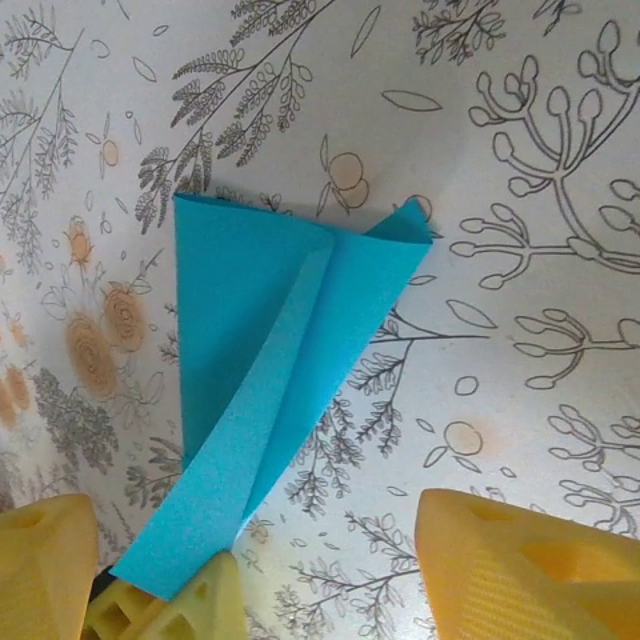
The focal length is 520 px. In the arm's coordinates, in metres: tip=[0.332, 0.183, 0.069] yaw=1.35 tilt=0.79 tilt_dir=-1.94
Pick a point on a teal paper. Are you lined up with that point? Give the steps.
Teal paper: at (287, 296)
Where the gripper would land if lowered straight down: (412, 406)
Gap right in the image ≈ -0.035 m
Gap up in the image ≈ 0.023 m
Image right, in the arm's axes = (cos(yaw), sin(yaw)) = (cos(1.35), sin(1.35)) = (0.219, 0.976)
Image up, in the arm's axes = (-sin(yaw), cos(yaw)) = (-0.976, 0.219)
Move = gap right × image right + gap up × image up = -0.035 × (0.219, 0.976) + 0.023 × (-0.976, 0.219) = (-0.030, -0.029) m
Goal = tip + move = (0.332, 0.183) + (-0.030, -0.029) = (0.302, 0.154) m
Distance to move = √((-0.030)² + (-0.029)²) = 0.042 m
Lined up (within 0.02 m)? 0.042 ≥ 0.02, so no
